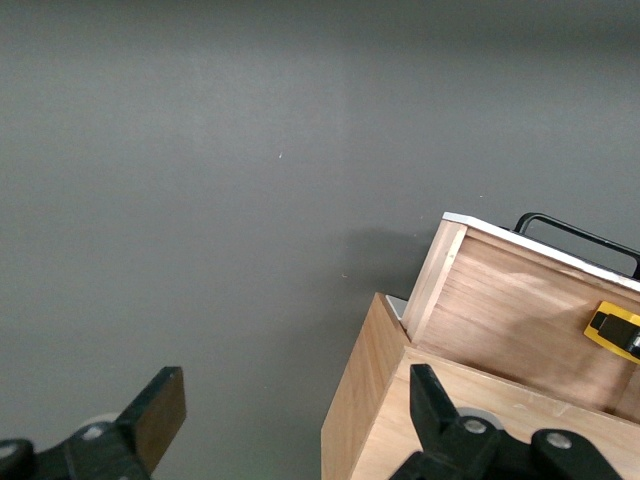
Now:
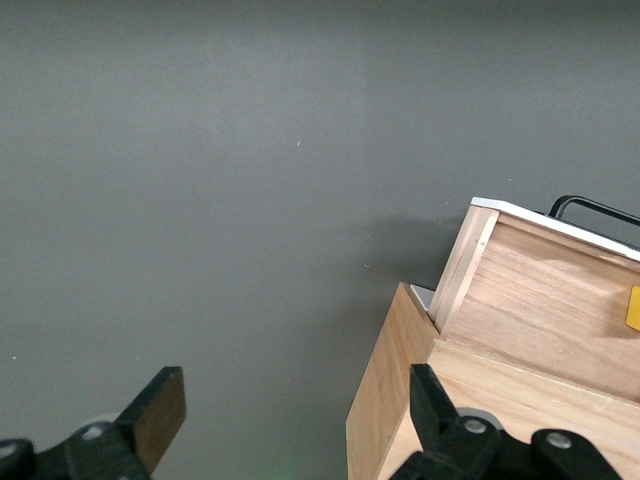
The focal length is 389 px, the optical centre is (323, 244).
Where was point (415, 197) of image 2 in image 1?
[391, 211]
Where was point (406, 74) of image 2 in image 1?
[384, 94]
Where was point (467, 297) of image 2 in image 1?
[437, 307]
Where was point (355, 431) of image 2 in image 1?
[329, 438]
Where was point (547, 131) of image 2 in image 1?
[515, 152]
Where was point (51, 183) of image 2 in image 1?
[32, 187]
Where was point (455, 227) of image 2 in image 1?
[428, 240]
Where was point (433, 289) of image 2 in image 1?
[406, 299]
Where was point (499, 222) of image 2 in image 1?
[468, 236]
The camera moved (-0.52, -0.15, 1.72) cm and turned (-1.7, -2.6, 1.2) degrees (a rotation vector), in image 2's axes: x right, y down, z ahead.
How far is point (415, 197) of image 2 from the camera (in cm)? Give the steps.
Match in image 1: (391, 211)
Lens distortion: small
Corrected for the turn = (391, 211) rotated by (1.7, 2.6, -1.2) degrees = (409, 197)
Disparity in x = 409 - 415 = -6 px, too small to triangulate
Depth by eye ≈ 56.2 cm
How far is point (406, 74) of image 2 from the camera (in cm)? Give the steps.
Match in image 1: (384, 94)
Lens distortion: small
Corrected for the turn = (384, 94) rotated by (1.7, 2.6, -1.2) degrees = (400, 78)
Disparity in x = 400 - 406 = -6 px, too small to triangulate
Depth by eye ≈ 52.8 cm
